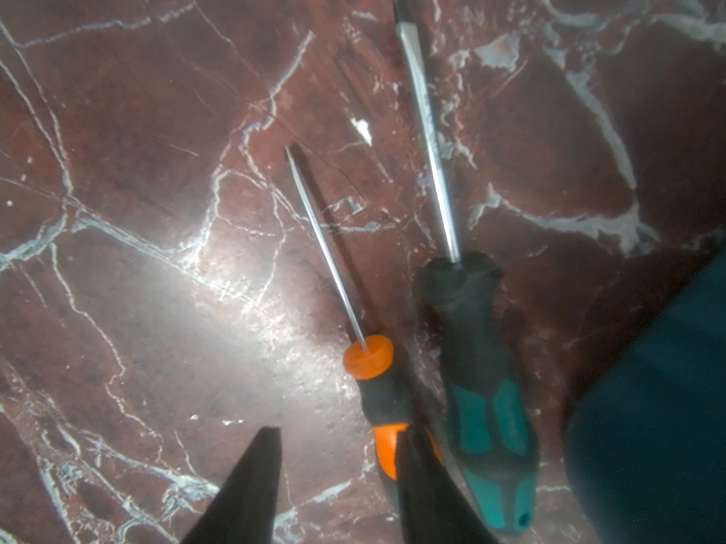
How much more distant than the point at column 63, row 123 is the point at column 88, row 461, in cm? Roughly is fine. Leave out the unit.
4
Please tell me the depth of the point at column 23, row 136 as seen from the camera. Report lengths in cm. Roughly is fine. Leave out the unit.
11
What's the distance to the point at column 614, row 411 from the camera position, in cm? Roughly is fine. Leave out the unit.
11
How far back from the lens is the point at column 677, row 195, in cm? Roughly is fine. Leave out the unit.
12
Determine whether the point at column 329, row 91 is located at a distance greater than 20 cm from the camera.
no
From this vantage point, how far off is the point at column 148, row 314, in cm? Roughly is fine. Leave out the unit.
12
